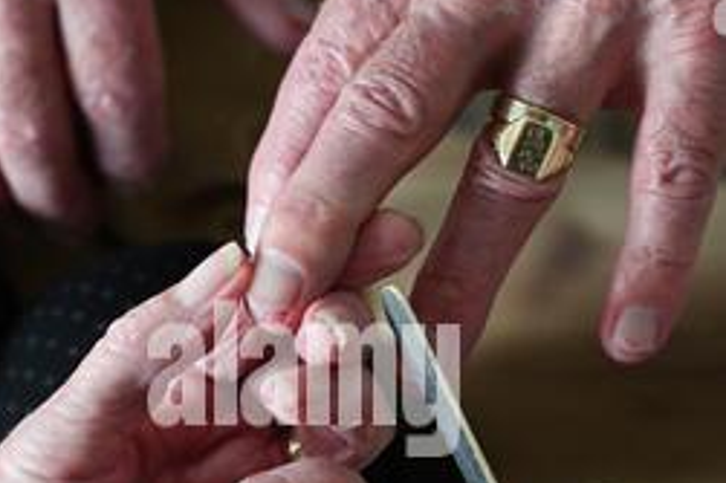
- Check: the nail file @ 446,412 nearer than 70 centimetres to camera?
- yes
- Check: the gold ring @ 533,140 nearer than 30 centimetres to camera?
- no
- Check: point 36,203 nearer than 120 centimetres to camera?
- yes
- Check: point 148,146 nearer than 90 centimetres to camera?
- yes
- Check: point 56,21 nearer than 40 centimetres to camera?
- no
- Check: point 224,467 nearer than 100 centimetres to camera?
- yes
